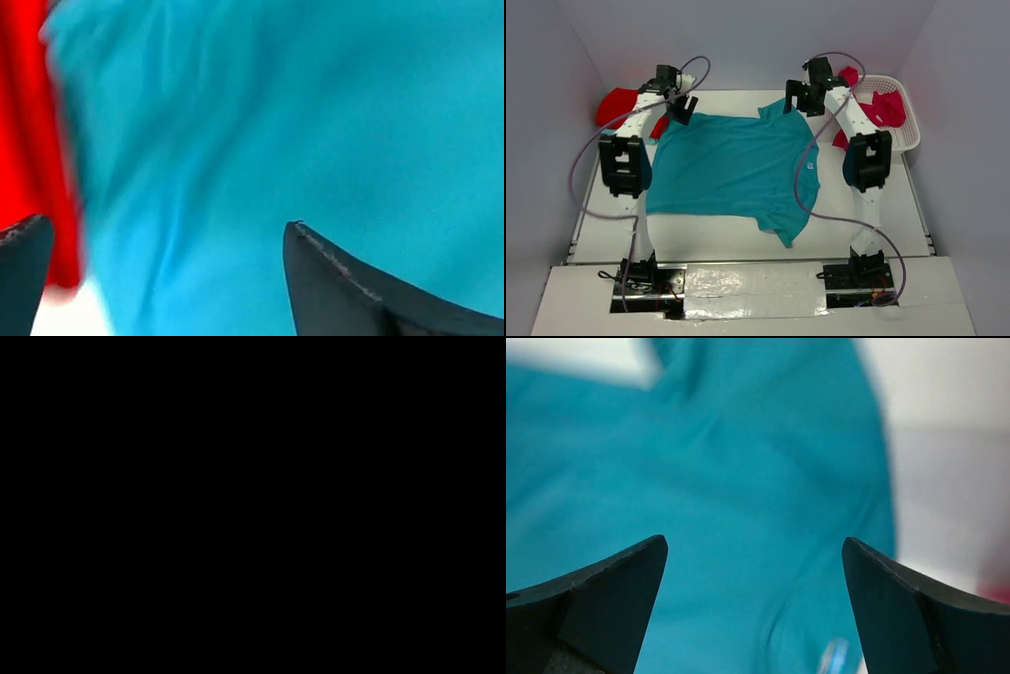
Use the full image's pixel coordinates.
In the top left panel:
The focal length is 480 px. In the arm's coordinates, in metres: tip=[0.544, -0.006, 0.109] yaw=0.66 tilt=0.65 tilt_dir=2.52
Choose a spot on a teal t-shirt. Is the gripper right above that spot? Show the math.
Teal t-shirt: at (341, 65)
Going straight down, the gripper lands at: (210, 167)
Error right in the picture ~ 0.056 m
Error up in the picture ~ 0.049 m
Picture right, in the arm's axes = (cos(yaw), sin(yaw)) = (cos(0.66), sin(0.66)) = (0.790, 0.613)
Picture up, in the arm's axes = (-sin(yaw), cos(yaw)) = (-0.613, 0.790)
Move = error right * picture right + error up * picture up = 0.056 * (0.790, 0.613) + 0.049 * (-0.613, 0.790) = (0.014, 0.073) m
Target = tip + move = (0.544, -0.006) + (0.014, 0.073) = (0.558, 0.067) m
Length of the move = sqrt(0.014**2 + 0.073**2) = 0.074 m
Lined up (within 0.02 m)? 0.074 >= 0.02, so no
